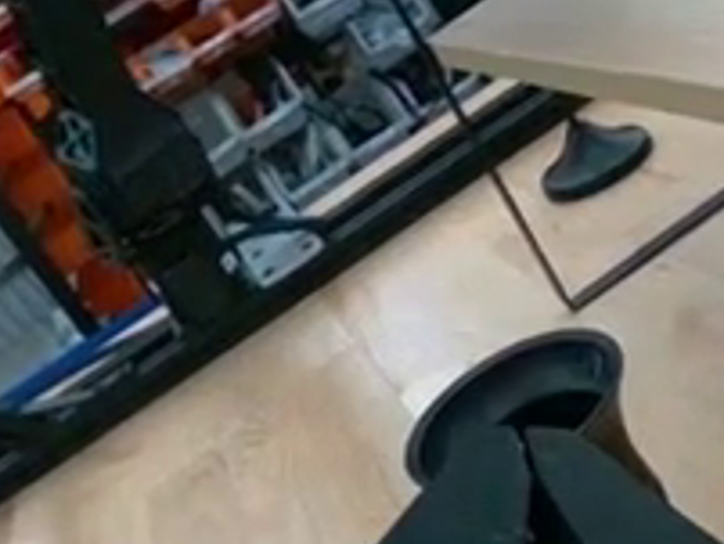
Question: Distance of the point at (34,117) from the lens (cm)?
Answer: 278.0

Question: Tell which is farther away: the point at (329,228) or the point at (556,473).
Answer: point at (329,228)

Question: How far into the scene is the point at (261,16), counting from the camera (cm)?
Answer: 239.2

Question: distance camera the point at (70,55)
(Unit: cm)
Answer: 67.5

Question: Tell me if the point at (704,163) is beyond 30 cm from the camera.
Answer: yes

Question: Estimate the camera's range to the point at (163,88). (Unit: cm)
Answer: 238.2

